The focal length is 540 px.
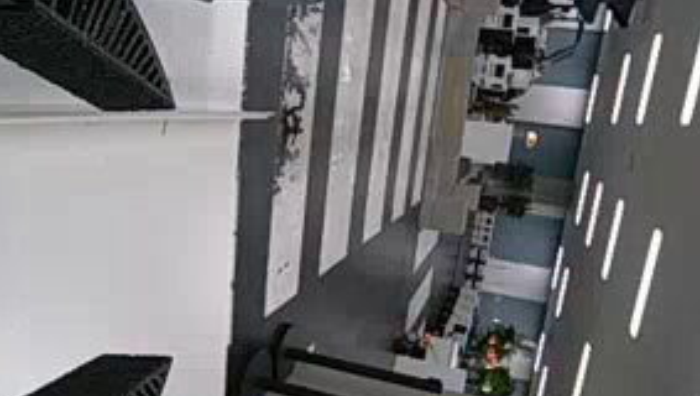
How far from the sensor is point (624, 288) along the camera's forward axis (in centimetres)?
682.2

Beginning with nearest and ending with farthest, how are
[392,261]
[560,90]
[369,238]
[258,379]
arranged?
[258,379]
[369,238]
[392,261]
[560,90]

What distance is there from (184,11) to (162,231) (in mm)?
209

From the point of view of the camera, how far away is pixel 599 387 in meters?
6.959

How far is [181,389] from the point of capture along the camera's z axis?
597 millimetres

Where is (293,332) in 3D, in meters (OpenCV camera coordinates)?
(-0.323, 0.770, 3.018)

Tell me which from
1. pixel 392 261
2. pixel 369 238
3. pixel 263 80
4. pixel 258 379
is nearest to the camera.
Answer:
pixel 263 80

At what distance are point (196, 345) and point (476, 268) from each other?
13.063 meters

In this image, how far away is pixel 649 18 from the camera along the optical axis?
844.9 cm

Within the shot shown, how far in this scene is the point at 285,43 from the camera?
2.415m

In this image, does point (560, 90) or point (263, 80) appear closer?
point (263, 80)

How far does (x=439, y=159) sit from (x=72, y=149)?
6.555 m

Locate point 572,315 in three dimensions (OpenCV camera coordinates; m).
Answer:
(4.334, 2.292, 10.237)

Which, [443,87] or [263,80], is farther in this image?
[443,87]

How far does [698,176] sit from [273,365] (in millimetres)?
4275

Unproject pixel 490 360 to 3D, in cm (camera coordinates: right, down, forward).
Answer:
(282.9, 325.5, 1052.7)

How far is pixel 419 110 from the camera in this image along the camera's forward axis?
17.977 ft

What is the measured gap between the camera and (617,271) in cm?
740.9

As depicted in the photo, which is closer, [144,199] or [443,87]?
[144,199]

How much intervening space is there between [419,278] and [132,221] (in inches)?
287.32

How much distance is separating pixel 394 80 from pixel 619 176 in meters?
5.651

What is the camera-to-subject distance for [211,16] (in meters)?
0.550

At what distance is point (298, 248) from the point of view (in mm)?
2935
